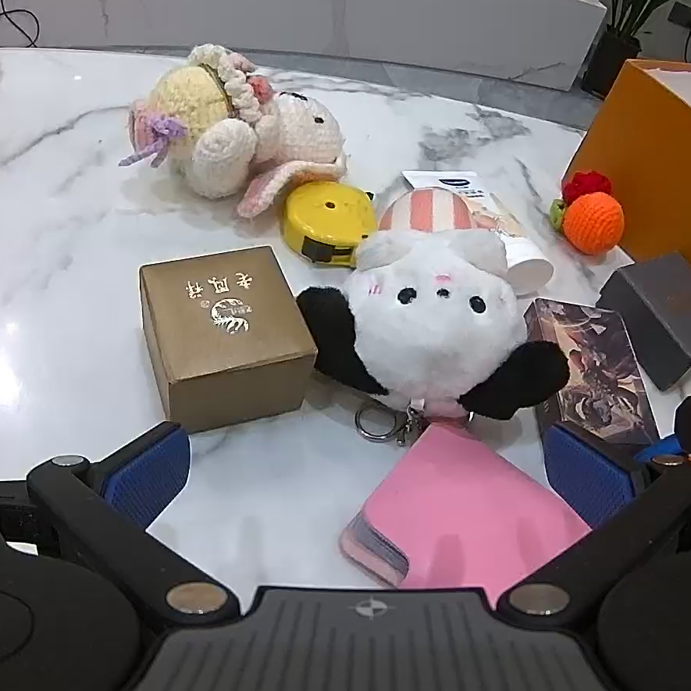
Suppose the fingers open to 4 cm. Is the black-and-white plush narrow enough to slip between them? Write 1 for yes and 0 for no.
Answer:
0
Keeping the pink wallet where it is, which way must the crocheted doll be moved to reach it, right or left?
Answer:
Right.
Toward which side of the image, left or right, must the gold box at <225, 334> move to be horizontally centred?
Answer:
Right.
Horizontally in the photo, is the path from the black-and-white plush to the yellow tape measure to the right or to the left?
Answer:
Left.
